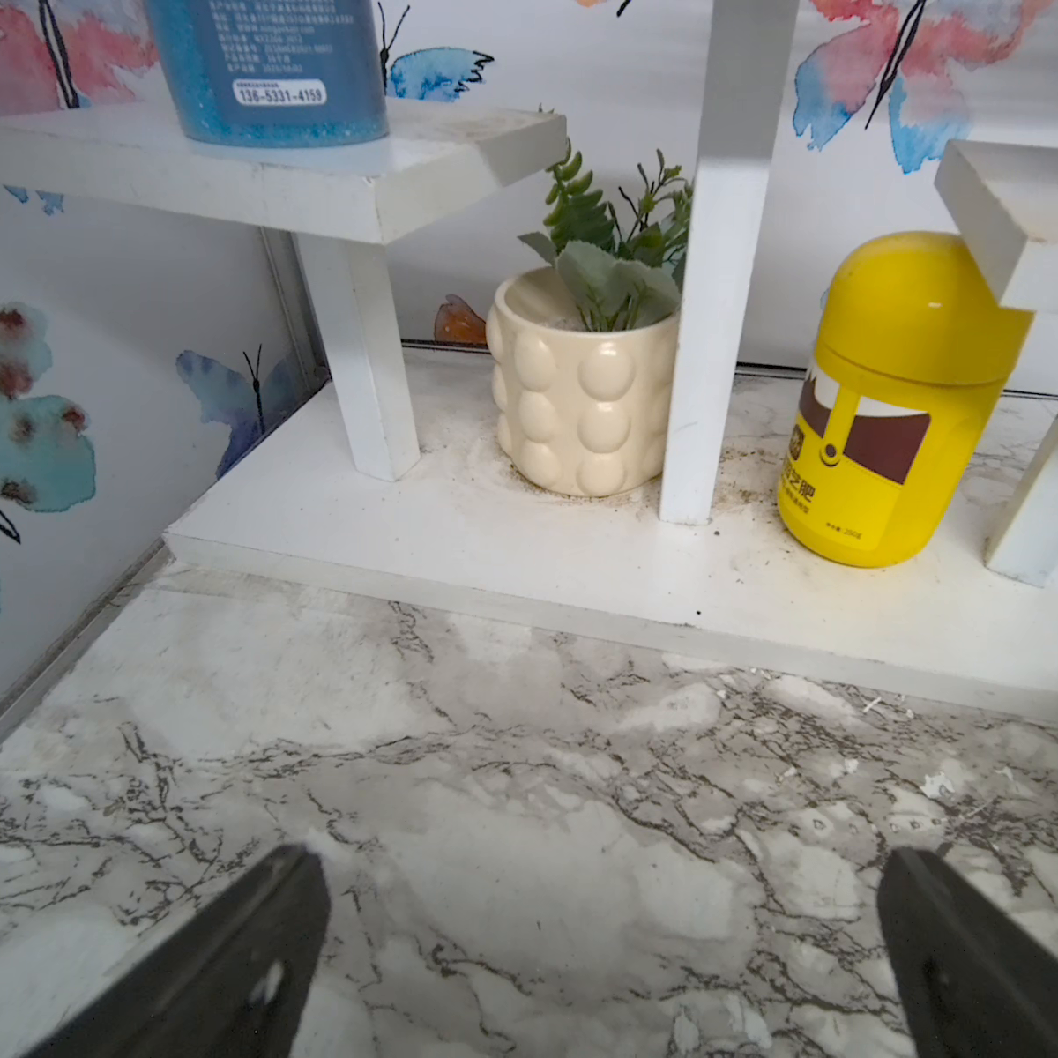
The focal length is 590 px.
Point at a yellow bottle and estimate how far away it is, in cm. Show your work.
Position in the image: (918, 343)
Edge pixels: (813, 360), (978, 437)
Apparent span = sqrt((978 - 813)^2 + (437 - 360)^2) = 182 px
True span: about 6.7 cm
Depth = focal length * true span / apparent span = 590 * 6.7 / 182 = 21.7 cm
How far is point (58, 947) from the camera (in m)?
0.169
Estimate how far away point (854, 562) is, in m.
0.265
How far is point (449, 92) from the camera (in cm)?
38.8
